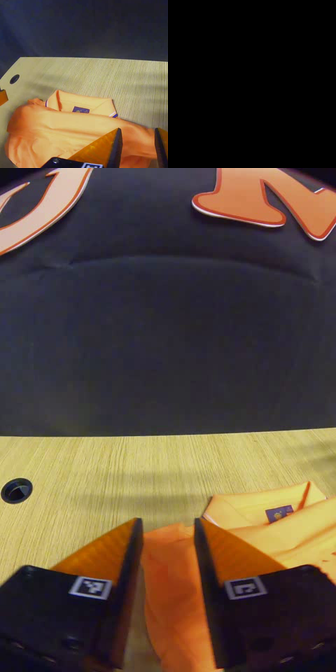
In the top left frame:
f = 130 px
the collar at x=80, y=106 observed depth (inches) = 10
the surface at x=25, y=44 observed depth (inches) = 19
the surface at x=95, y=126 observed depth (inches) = 8
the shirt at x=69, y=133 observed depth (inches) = 9
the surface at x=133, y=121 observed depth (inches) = 8
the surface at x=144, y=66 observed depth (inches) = 11
